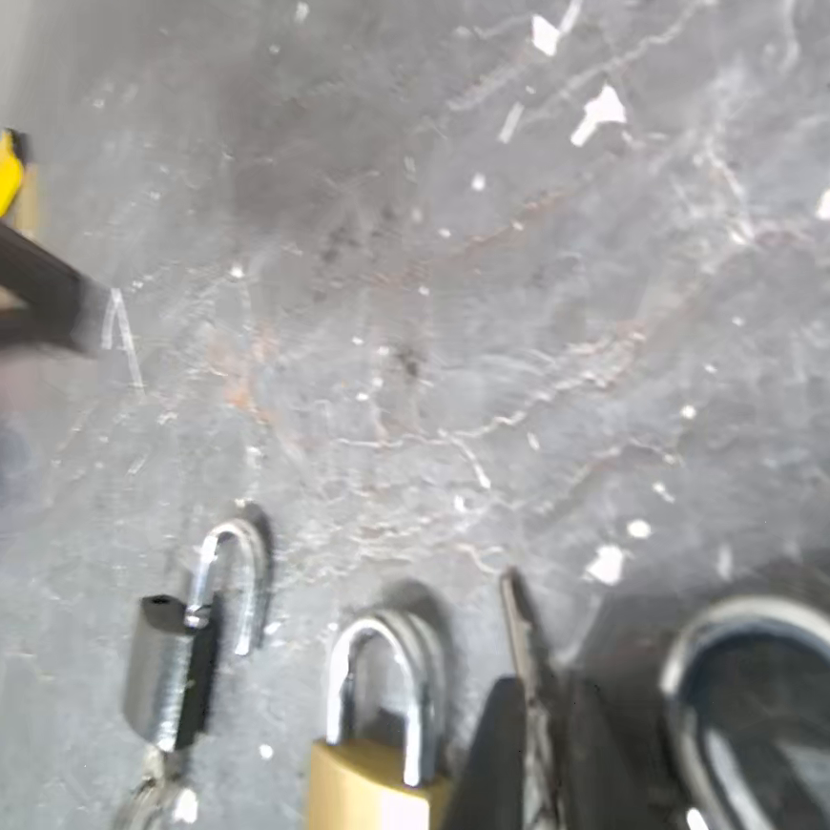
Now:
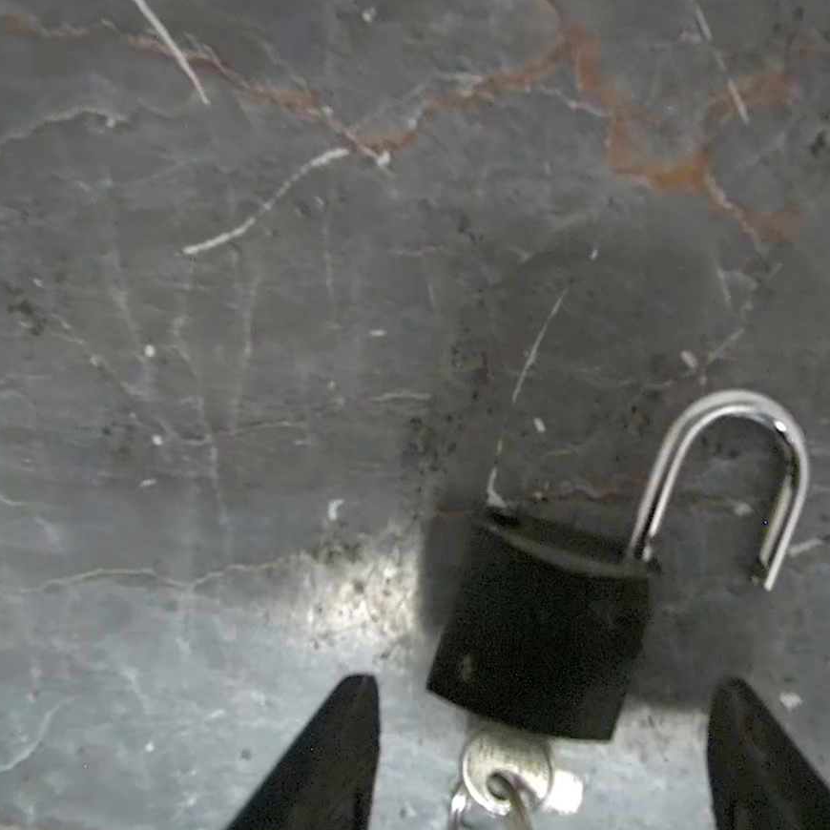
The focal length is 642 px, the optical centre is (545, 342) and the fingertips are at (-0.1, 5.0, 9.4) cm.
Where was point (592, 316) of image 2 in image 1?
[215, 484]
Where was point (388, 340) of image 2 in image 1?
[166, 507]
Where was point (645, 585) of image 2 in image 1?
[211, 653]
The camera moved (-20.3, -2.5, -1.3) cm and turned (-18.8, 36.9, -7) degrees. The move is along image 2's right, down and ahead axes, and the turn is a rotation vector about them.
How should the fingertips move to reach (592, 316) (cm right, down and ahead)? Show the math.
Match in image 1: (215, 484)
Lens distortion: small
Without the rotation = (215, 484) rotated by (18.8, -36.9, 7) degrees = (-780, 168)
Parallax in x = -780 - 592 = -1372 px
Pixels from centre = -780 - 545 = -1325 px
Depth = (focal length * move right - pixels from centre * move ahead) / parallax = (642 * (-20.3) - (-1325) * (-1.3)) / (-1372) = (-13032.6 - 1722.5) / (-1372) = -14755.1 / (-1372) = 10.8 cm
Right of the camera = (x - centre x) * depth / focal length = (592 - 545) * 10.8 / 642 = 0.8 cm
Down from the camera = (y - centre y) * depth / focal length = (316 - 342) * 10.8 / 642 = -0.4 cm
From the fingertips = (right, down, depth) - fingertips = (0.8, -0.4, 10.8) - (-0.1, 5.0, 9.4) = (0.9, -5.4, 1.4) cm
Between the fingers? no
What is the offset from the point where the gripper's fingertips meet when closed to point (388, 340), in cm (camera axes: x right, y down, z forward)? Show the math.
Match in image 1: (166, 507)
Lens distortion: small
Without the rotation = (166, 507) rotated by (18.8, -36.9, 7) degrees = (-982, 200)
Parallax in x = -982 - 388 = -1370 px
Pixels from centre = -982 - 545 = -1527 px
Depth = (focal length * move right - pixels from centre * move ahead) / parallax = (642 * (-20.3) - (-1527) * (-1.3)) / (-1370) = (-13032.6 - 1985.1) / (-1370) = -15017.7 / (-1370) = 11.0 cm
Right of the camera = (x - centre x) * depth / focal length = (388 - 545) * 11.0 / 642 = -2.7 cm
Down from the camera = (y - centre y) * depth / focal length = (340 - 342) * 11.0 / 642 = 0.0 cm
From the fingertips = (right, down, depth) - fingertips = (-2.7, 0.0, 11.0) - (-0.1, 5.0, 9.4) = (-2.6, -5.0, 1.6) cm
Between the fingers? no
